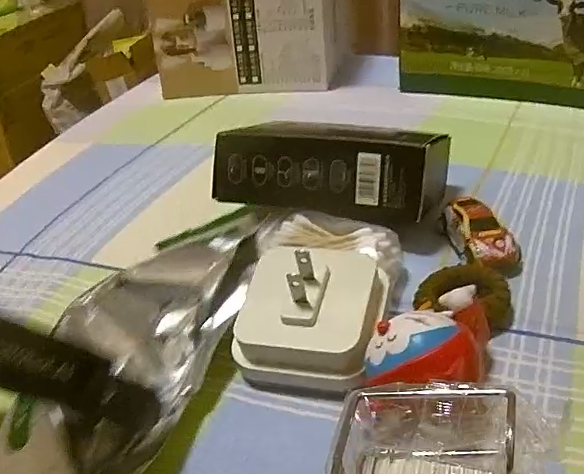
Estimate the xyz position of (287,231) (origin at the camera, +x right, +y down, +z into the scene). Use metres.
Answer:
(-0.002, -0.003, 0.333)

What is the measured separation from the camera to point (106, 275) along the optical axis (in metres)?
0.35

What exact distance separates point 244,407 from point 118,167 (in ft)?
1.02

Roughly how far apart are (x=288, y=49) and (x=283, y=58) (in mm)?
11

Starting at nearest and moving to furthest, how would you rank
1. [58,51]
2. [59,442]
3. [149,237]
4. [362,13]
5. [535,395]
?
1. [59,442]
2. [535,395]
3. [149,237]
4. [58,51]
5. [362,13]

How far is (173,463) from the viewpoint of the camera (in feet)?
0.73

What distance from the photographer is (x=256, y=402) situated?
249 millimetres

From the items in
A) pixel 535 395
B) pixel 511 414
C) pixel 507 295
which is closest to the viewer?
pixel 511 414

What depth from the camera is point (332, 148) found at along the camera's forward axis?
32.7cm

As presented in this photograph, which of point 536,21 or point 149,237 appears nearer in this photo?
point 149,237

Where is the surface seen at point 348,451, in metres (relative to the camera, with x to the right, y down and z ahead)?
(0.014, 0.054, 0.143)

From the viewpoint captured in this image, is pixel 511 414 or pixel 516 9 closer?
pixel 511 414

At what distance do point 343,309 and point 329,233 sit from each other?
8.5 centimetres

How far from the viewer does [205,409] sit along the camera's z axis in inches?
9.78

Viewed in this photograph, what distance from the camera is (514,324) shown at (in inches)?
10.68

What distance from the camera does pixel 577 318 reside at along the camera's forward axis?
0.27 meters

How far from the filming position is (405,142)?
31.5 cm

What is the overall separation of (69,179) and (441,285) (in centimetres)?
34.7

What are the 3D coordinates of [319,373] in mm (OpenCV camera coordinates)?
(11, 56, 240)

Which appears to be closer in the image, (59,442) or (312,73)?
(59,442)

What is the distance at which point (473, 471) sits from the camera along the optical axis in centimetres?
13.6

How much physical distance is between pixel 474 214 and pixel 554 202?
3.36 inches

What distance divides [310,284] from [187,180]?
0.23 m
